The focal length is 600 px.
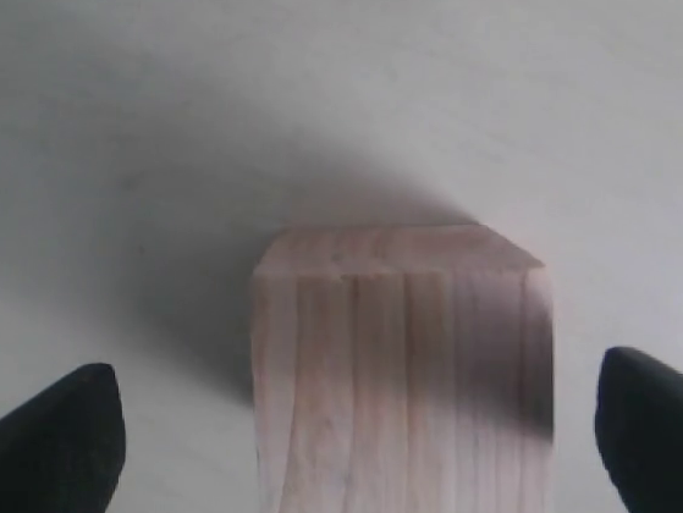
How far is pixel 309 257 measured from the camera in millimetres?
138

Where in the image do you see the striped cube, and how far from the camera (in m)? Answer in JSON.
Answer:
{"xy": [400, 367], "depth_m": 0.123}

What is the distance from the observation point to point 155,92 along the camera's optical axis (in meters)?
0.171

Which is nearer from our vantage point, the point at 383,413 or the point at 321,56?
the point at 383,413

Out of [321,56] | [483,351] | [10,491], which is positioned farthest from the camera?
[321,56]

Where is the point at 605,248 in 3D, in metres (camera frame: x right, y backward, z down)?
(0.078, -0.179, -0.002)

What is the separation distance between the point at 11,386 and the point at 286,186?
0.105 m

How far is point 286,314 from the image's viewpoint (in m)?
0.121

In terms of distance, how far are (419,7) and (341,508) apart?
12.9 cm

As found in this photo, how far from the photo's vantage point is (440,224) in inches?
7.01

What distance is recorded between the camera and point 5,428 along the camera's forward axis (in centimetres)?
9.3

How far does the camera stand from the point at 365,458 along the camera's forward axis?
127 mm

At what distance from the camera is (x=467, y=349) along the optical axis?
12.2cm

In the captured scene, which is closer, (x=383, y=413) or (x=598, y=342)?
(x=383, y=413)

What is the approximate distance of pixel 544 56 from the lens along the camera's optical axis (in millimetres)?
168

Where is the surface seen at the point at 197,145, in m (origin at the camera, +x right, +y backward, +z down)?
(-0.042, -0.174, -0.032)

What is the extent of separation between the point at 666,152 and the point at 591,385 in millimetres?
73

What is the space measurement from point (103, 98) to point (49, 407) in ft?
0.337
